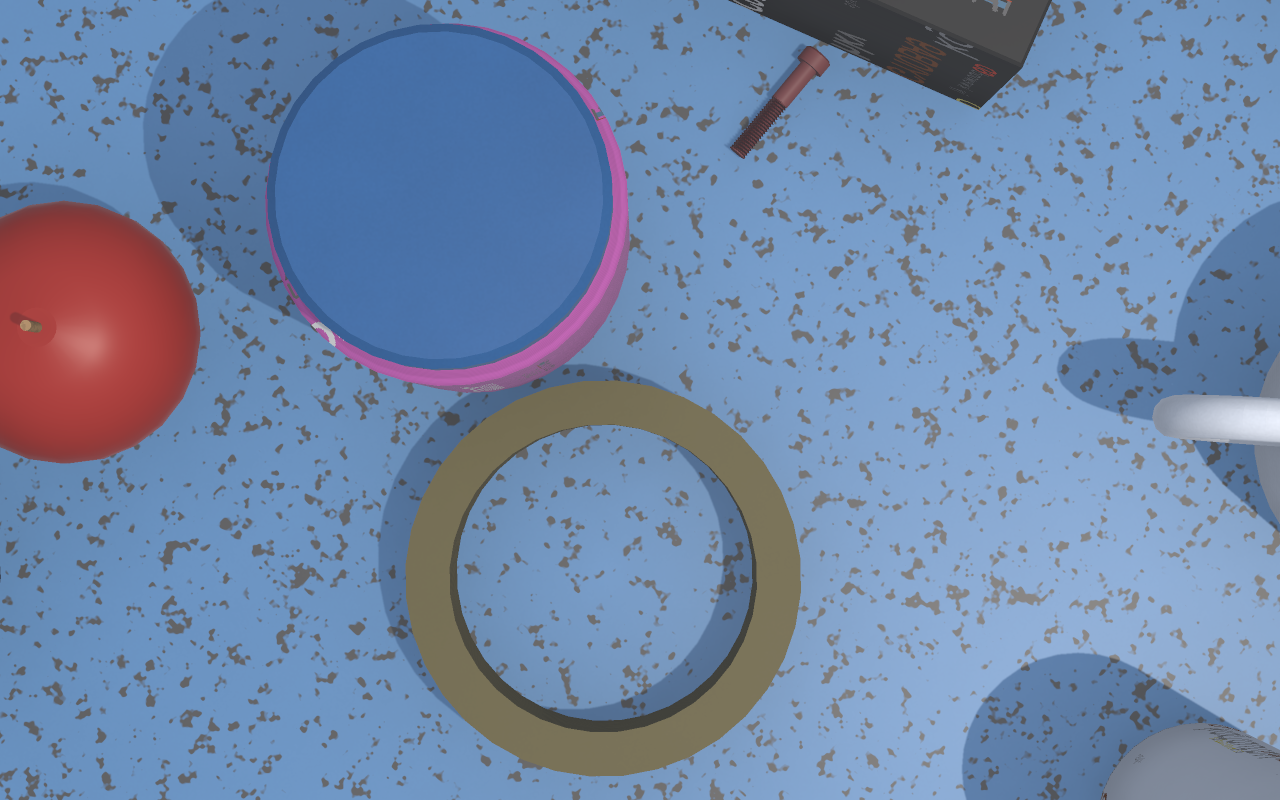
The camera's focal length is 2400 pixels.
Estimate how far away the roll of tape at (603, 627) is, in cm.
59.1
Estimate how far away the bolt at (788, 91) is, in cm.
60.9
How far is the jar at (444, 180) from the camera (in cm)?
51.8
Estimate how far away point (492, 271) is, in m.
0.50
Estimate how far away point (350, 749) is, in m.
0.61
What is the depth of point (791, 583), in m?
0.59
